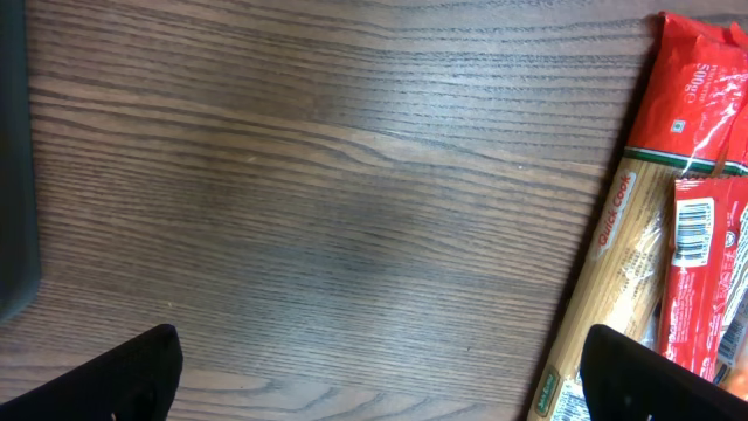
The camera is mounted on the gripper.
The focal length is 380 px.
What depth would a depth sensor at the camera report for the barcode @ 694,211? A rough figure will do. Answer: 17 cm.
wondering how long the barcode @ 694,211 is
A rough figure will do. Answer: 3 cm.
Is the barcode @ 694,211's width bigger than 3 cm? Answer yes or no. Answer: No.
